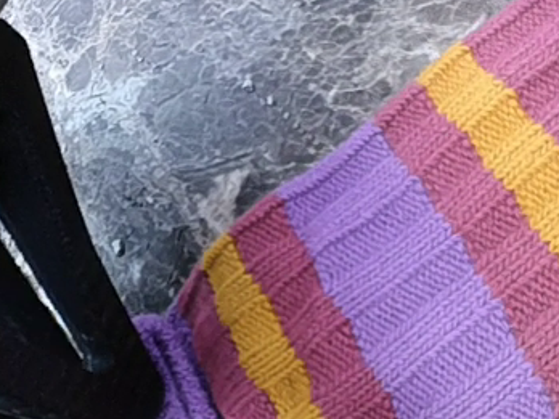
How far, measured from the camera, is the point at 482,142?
0.268 ft

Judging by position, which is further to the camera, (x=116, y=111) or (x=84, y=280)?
(x=116, y=111)

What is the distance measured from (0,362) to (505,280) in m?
0.076

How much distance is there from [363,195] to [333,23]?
39 mm

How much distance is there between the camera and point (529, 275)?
0.240 ft

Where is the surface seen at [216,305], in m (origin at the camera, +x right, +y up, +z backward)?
(-0.012, -0.018, -0.103)

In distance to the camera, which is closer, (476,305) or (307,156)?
(476,305)

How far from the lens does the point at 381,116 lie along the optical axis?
94 millimetres

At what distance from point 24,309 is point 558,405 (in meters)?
0.097

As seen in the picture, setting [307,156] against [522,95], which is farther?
[307,156]

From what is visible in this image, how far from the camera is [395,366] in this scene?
0.266 ft

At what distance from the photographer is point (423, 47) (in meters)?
0.095

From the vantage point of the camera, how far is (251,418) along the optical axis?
9.3 centimetres

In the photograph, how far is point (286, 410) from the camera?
8.9 cm

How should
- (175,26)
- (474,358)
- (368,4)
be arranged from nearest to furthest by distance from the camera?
(474,358) < (368,4) < (175,26)

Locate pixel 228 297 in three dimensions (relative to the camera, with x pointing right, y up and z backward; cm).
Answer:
(-0.9, -1.6, -10.1)

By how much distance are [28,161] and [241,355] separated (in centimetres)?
5.1

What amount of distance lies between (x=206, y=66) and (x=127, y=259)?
0.051 meters

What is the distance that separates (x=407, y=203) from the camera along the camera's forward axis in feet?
0.286

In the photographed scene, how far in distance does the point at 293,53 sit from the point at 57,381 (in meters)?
0.079

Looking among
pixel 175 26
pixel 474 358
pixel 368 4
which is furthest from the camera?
pixel 175 26

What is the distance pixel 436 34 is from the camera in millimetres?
94

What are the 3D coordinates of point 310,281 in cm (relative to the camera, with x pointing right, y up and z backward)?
(0.5, -1.2, -9.3)
